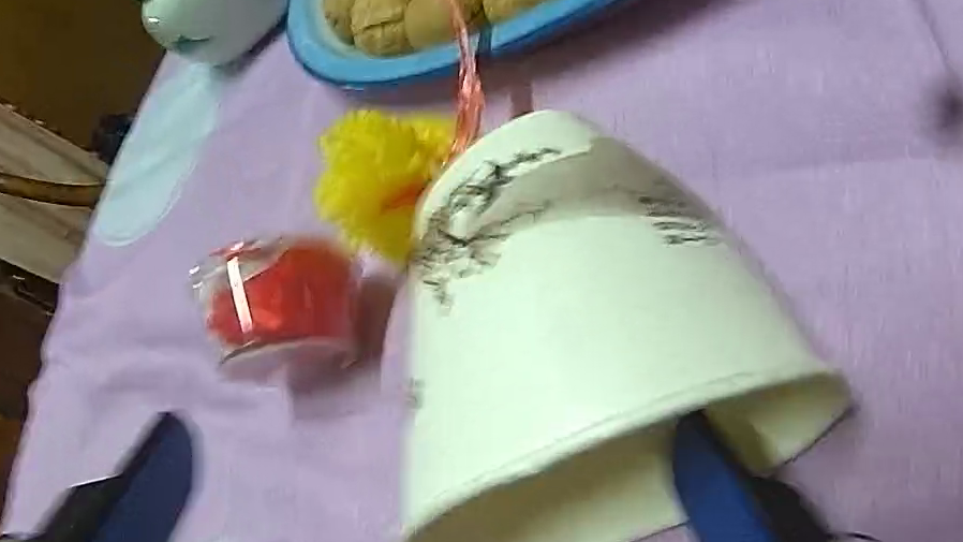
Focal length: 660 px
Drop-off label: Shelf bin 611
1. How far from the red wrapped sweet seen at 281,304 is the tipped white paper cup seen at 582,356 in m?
0.105 metres
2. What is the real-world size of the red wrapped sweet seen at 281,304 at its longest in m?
0.049 metres
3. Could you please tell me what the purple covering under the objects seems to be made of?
It seems to be made of fabric.
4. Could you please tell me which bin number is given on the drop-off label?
Bin 611
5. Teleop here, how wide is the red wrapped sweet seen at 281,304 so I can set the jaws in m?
0.032 metres
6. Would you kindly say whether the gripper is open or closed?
It is open
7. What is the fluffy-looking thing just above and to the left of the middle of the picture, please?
A yellow pompom-like object
